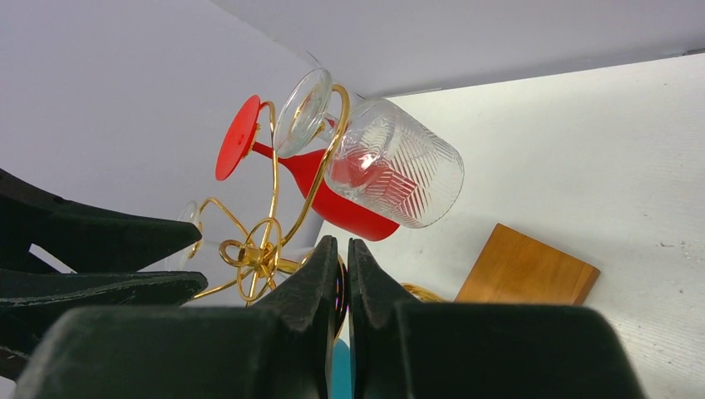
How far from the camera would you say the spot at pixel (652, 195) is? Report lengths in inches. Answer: Roughly 14.0 in
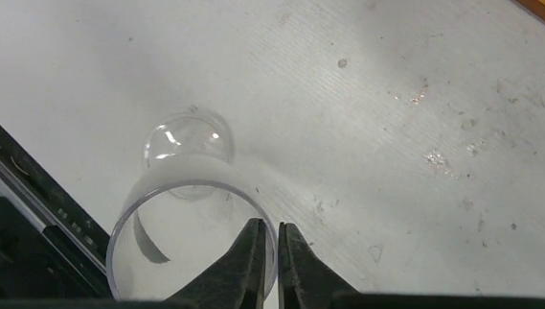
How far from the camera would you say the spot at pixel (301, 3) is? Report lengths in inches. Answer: Roughly 12.8 in
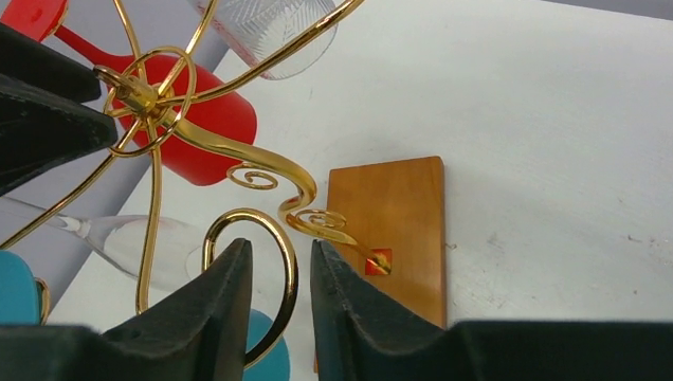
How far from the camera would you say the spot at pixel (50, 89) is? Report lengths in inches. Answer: Roughly 7.3 in
